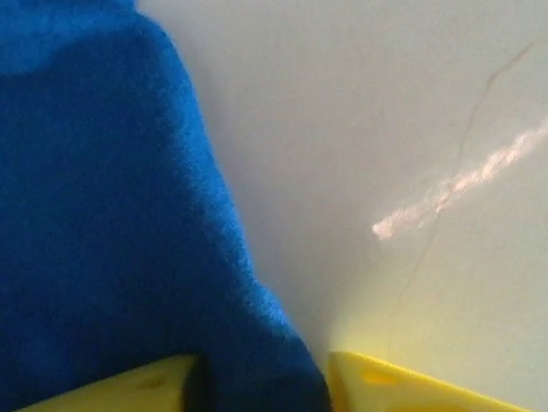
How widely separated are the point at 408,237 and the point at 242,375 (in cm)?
3.7

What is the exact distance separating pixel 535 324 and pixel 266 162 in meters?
0.060

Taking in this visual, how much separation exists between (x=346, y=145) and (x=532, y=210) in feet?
0.118

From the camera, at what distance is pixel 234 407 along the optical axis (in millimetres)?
84

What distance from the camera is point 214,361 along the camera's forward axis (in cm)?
8.3

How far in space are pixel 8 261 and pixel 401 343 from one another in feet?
0.228

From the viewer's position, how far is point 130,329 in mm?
82

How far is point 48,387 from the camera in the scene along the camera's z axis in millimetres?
83

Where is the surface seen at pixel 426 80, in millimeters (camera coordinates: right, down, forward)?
(24, -20, 80)

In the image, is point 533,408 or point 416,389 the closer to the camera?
point 416,389

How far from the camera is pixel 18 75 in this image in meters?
0.073

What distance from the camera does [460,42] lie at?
0.079 meters

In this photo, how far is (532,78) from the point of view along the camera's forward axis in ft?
0.270

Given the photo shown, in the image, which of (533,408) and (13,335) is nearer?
(13,335)

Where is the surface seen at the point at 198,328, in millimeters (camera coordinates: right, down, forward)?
(-12, 20, 82)

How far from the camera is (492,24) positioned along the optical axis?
7.9 centimetres

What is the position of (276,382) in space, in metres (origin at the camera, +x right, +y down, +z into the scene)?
(0.000, 0.029, 0.083)

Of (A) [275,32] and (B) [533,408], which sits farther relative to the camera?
(B) [533,408]

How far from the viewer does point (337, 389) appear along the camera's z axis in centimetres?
8.0

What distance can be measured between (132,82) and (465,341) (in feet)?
0.245
